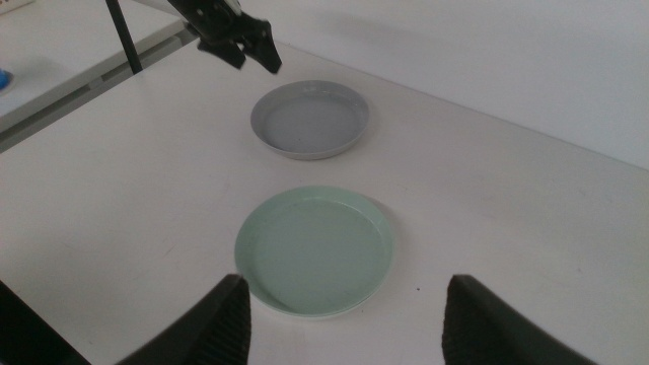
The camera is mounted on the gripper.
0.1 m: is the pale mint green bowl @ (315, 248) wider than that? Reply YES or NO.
YES
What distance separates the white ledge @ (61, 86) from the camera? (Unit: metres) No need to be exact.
0.83 m
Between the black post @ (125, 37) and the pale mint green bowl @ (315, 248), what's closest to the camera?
the pale mint green bowl
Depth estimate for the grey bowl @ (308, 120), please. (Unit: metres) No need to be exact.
0.72 m
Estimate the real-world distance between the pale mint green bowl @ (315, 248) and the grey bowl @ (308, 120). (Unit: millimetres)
252 mm
